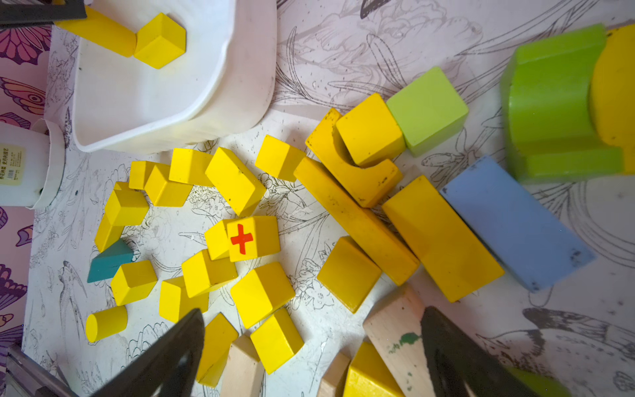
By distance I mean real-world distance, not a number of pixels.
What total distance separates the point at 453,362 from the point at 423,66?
153 mm

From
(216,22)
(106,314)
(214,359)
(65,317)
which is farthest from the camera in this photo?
(65,317)

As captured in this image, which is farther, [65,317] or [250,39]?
[65,317]

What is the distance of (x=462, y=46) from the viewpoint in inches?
5.49

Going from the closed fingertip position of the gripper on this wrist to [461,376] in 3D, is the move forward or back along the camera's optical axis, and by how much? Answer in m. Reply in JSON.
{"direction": "back", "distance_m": 0.021}

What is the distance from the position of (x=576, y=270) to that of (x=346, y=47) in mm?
182

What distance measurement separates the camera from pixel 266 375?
0.606 ft

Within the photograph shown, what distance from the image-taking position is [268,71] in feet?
0.624

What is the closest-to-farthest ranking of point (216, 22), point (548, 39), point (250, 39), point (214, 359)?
point (548, 39), point (250, 39), point (214, 359), point (216, 22)

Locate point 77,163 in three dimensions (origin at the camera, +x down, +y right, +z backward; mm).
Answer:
(-50, -411, -393)

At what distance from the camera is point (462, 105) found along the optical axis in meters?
0.111

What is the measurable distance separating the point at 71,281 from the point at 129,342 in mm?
195

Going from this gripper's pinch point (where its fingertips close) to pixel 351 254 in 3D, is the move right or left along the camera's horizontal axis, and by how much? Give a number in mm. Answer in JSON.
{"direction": "right", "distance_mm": 23}

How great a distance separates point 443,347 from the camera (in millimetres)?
81

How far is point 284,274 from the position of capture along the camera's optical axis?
181 millimetres

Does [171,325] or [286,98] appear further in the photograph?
[171,325]

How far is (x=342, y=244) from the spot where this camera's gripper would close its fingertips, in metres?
0.048

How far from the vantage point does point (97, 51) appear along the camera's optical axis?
0.266 metres

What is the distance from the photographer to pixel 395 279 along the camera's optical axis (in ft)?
0.388

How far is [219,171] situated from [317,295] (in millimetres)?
133

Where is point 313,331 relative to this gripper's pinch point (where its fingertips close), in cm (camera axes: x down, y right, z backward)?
(4.6, 0.1, -7.4)

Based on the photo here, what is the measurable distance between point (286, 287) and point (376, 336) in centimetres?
7.6

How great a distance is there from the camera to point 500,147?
12.6 cm

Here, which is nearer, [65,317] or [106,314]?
[106,314]

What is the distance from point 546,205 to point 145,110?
0.405 meters

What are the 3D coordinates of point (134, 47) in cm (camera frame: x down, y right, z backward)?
(-16.2, -20.9, -26.4)

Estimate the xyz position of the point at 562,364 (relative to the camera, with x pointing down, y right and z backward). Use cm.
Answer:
(7.7, 12.2, -10.9)
